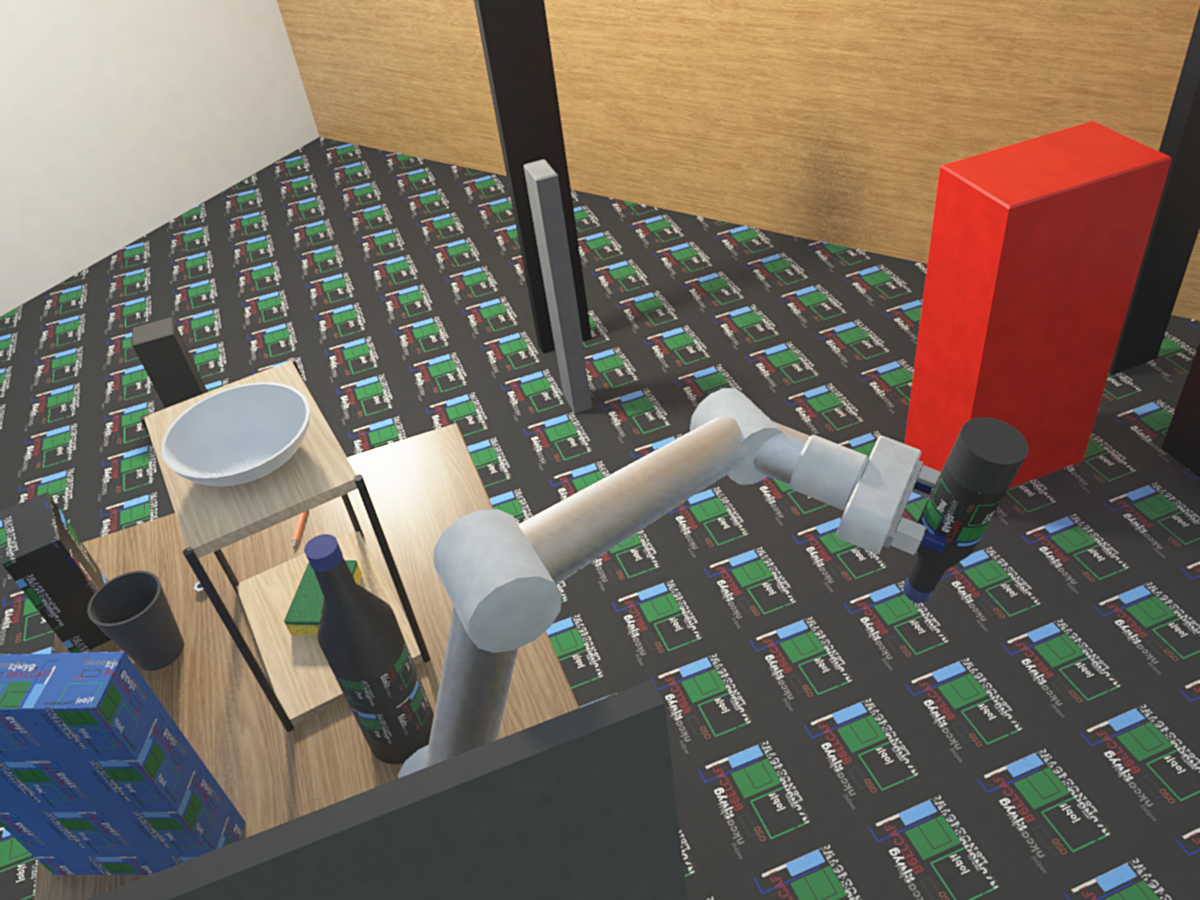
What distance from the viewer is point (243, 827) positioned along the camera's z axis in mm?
995

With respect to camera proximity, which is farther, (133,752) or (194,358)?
(194,358)

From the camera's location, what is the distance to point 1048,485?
240.1 cm

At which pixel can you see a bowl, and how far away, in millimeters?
[237,434], 1008 millimeters

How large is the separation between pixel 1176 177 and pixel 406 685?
2233 millimetres

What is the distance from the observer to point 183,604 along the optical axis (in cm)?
124.3

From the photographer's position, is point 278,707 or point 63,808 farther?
point 278,707

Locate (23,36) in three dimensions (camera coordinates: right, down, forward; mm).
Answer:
(-2035, -1460, 3419)

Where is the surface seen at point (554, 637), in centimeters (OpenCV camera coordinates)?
(-10.4, 42.9, 221.8)

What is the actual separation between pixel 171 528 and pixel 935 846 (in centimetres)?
141.7

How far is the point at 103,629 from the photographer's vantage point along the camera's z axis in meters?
1.101

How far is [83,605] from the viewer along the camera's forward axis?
1163 millimetres

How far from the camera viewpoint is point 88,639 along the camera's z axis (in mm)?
1192

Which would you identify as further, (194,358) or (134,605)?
(194,358)

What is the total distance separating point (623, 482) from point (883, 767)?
1331 millimetres

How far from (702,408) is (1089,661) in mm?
1433

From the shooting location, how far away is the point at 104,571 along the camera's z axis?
1304 mm

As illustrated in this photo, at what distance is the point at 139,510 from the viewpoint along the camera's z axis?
2714 mm
